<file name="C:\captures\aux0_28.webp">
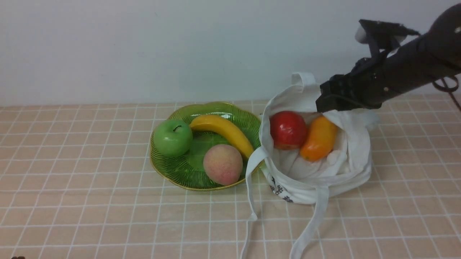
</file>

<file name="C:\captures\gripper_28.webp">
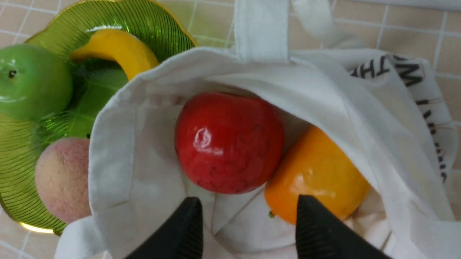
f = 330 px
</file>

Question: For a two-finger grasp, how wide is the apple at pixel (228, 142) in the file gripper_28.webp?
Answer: 7.2 cm, roughly.

